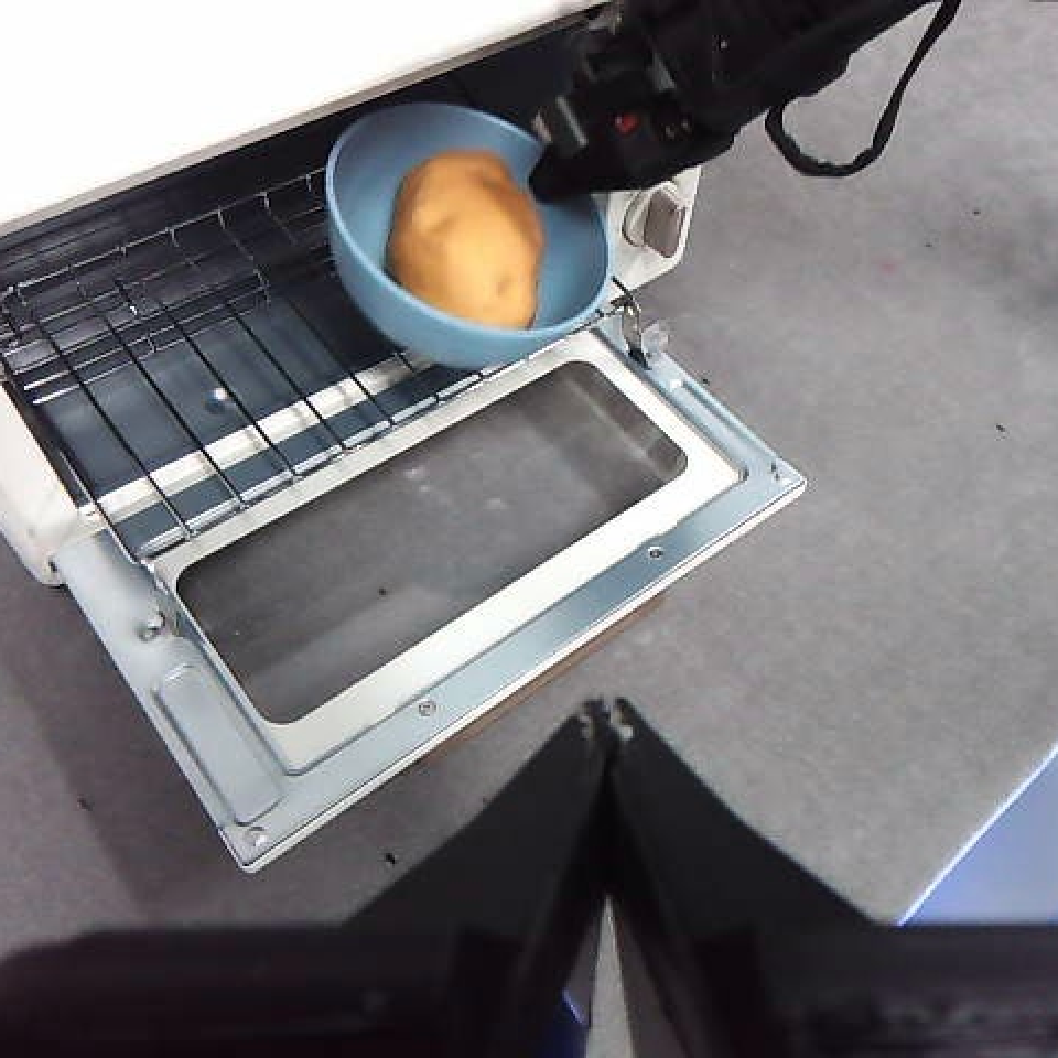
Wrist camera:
The physical width of the oval tan-orange potato comes out to 2.5 inches.
From the look of it, the blue bowl is 16.7 inches from the camera.
The vector from the blue bowl near column 391, row 142 to the oval tan-orange potato near column 468, row 236 has a length of 2.3 inches.
